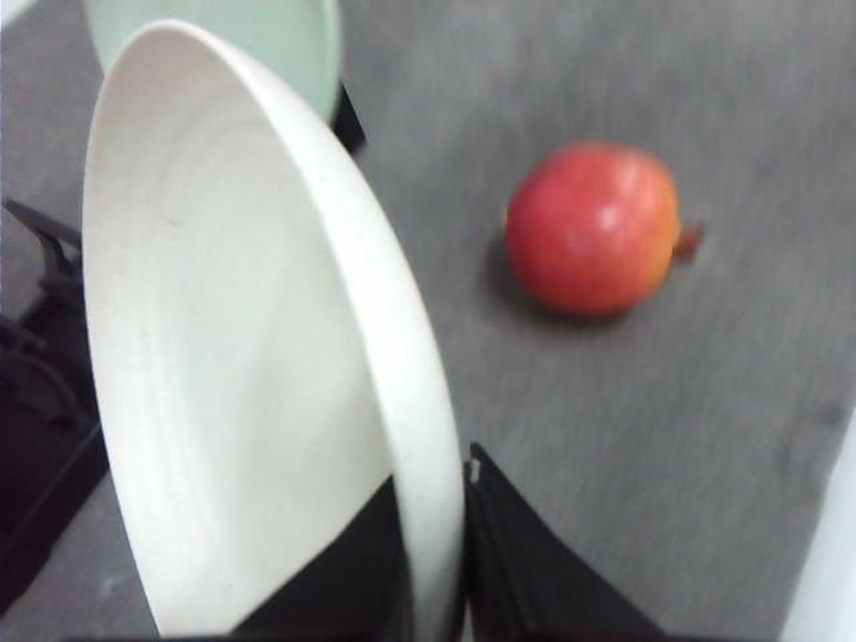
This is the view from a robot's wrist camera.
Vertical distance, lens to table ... 11 in.
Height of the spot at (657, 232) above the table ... 2 in.
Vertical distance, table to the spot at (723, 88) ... 0 in.
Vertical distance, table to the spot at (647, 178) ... 3 in.
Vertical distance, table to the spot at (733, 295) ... 0 in.
